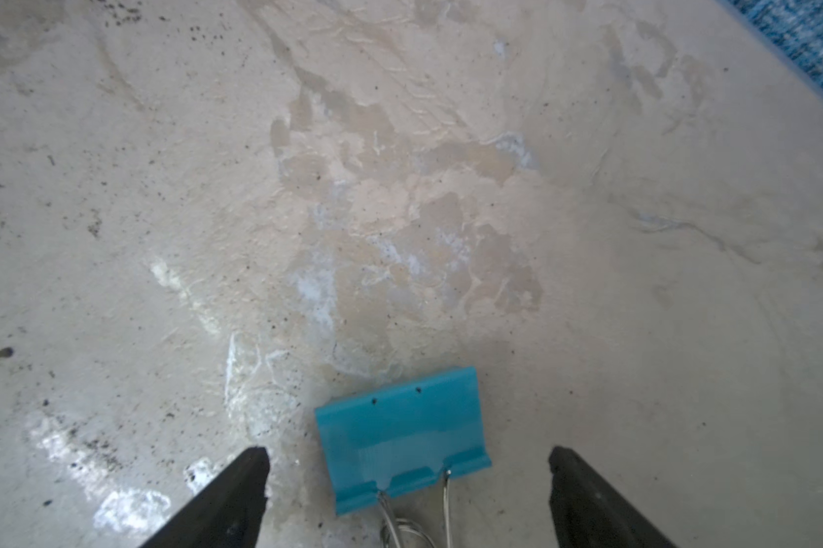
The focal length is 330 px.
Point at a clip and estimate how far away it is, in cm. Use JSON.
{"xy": [402, 440], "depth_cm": 10.3}
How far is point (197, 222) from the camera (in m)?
0.13
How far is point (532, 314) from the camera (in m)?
0.14
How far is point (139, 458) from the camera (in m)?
0.11
